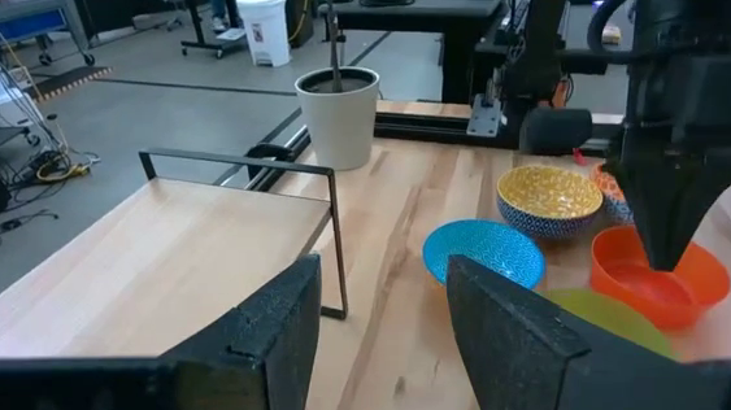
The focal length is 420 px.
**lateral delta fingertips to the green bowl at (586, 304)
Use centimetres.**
Right: 21.7 cm.

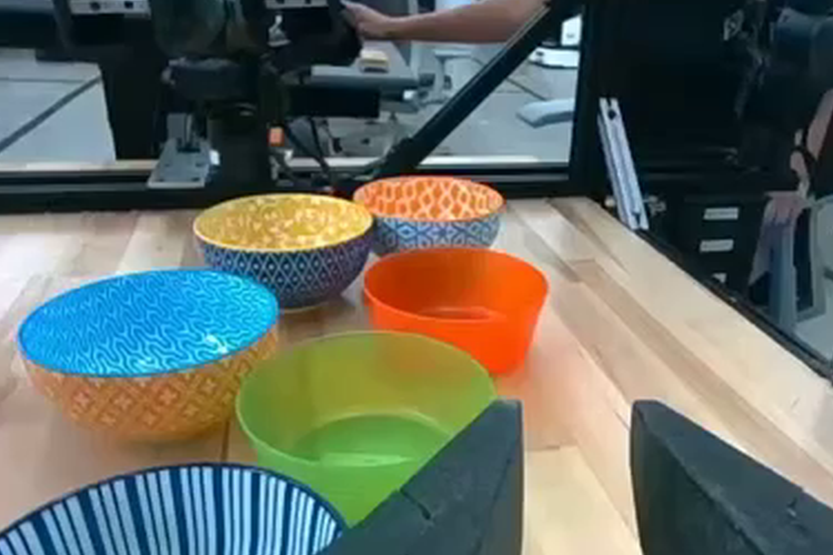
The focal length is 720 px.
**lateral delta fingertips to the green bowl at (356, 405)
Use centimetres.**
Left: 9.7 cm.

